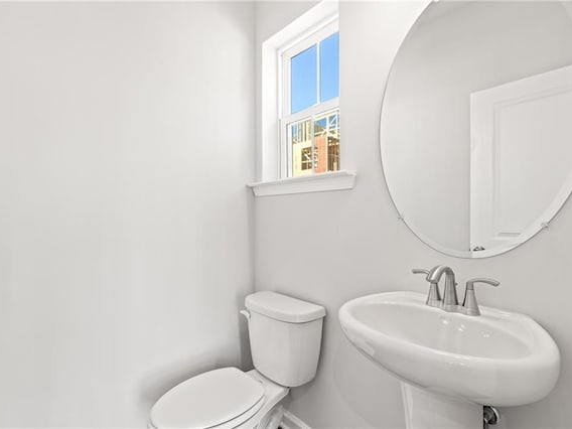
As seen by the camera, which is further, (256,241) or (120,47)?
(256,241)

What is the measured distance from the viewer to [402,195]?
111cm

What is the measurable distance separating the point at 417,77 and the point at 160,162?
1.07 m

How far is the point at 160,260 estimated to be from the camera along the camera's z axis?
1375mm

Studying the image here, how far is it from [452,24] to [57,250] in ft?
5.11

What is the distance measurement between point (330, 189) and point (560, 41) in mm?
801

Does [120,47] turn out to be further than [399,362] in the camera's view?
Yes

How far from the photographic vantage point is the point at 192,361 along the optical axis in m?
1.48

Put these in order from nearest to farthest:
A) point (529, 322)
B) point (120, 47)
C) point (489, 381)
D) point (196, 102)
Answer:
point (489, 381) → point (529, 322) → point (120, 47) → point (196, 102)

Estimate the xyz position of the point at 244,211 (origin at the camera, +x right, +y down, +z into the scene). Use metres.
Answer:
(-0.23, -0.01, 1.69)

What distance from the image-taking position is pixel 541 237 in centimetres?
84

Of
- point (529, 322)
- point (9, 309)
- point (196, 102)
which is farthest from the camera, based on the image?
point (196, 102)

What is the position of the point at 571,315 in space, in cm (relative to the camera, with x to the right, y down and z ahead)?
(71, 25, 81)

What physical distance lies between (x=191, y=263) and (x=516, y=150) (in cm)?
130

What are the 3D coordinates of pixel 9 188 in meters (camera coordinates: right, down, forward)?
(-0.95, -0.09, 1.04)

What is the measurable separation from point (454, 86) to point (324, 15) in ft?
2.62

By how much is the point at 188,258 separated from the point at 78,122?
72cm

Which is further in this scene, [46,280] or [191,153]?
[191,153]

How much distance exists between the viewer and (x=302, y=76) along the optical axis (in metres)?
1.73

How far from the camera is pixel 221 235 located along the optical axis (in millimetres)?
1586

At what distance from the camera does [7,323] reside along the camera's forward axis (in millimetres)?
1041

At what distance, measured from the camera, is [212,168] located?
155 centimetres

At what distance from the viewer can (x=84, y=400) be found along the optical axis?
1.19 meters
